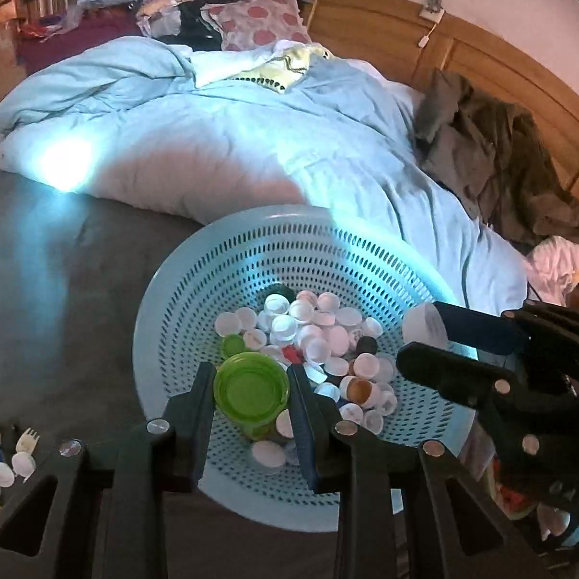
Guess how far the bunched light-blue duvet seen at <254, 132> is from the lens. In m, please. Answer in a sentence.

Looking through the camera, the bunched light-blue duvet seen at <254, 132> is about 0.520 m away.

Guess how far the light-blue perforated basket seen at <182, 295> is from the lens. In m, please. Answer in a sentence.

Looking through the camera, the light-blue perforated basket seen at <182, 295> is about 0.309 m away.

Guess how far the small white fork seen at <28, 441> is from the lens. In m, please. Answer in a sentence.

Looking through the camera, the small white fork seen at <28, 441> is about 0.244 m away.

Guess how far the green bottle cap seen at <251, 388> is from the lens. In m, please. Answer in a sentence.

Looking through the camera, the green bottle cap seen at <251, 388> is about 0.113 m away.

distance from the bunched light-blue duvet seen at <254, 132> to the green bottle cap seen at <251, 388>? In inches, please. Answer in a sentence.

Measured point to point, the bunched light-blue duvet seen at <254, 132> and the green bottle cap seen at <251, 388> are 21.3 in apart.

